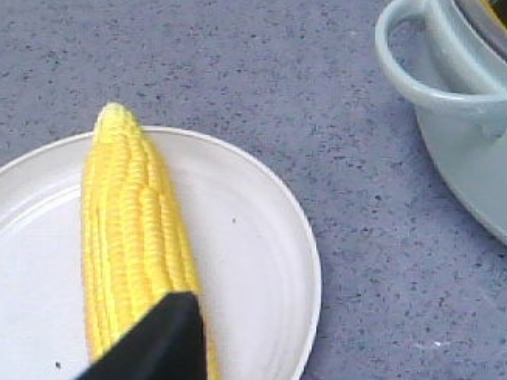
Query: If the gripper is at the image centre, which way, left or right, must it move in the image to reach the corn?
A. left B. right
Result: A. left
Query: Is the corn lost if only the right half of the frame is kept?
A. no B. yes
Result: B. yes
